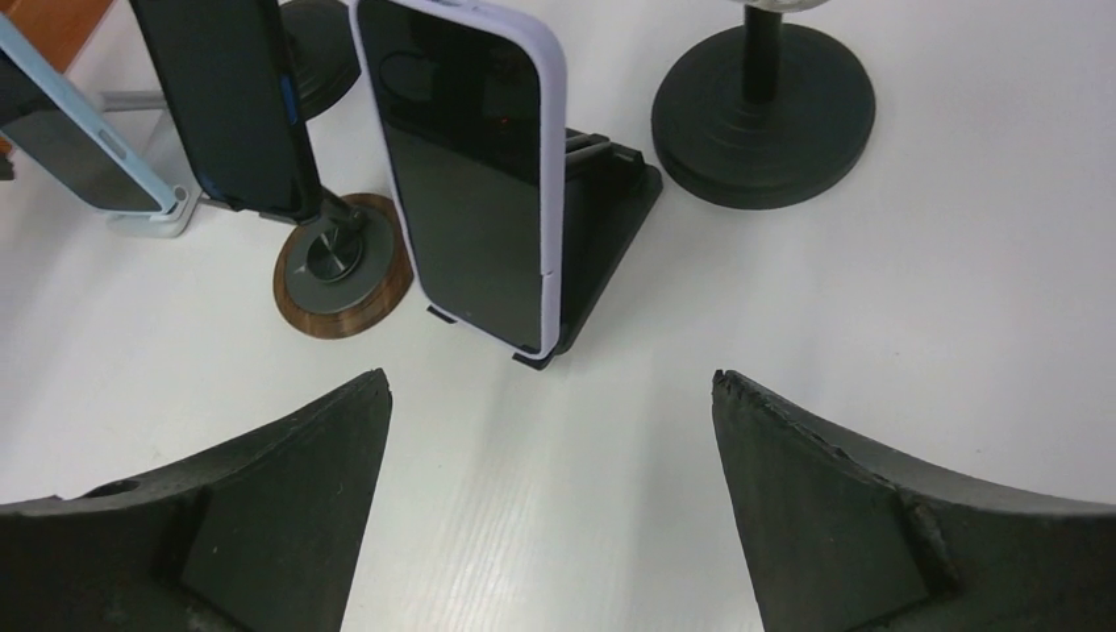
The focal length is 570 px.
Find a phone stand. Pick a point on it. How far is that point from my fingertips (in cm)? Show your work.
Where the fingertips would meet: at (549, 382), depth ≈ 15.0 cm
Phone stand: at (613, 184), depth ≈ 30.7 cm
Ahead = object depth - fingertip depth = 30.7 - 15.0 = 15.7 cm
Right of the fingertips ≈ 3.3 cm
Down from the fingertips ≈ -8.8 cm
Total distance = sqrt(ahead^2 + right^2 + down^2) = sqrt(15.7^2 + 3.3^2 + (-8.8)^2) = 18.3 cm
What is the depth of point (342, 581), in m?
0.116
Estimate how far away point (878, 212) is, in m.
0.271
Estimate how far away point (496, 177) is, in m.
0.194
